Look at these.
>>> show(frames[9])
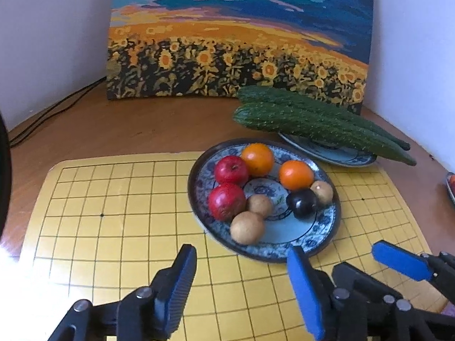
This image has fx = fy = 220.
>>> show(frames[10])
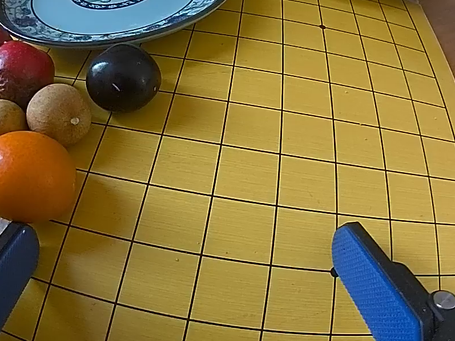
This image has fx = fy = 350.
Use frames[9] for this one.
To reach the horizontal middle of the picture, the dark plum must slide left.
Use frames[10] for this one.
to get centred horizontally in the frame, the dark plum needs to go right.
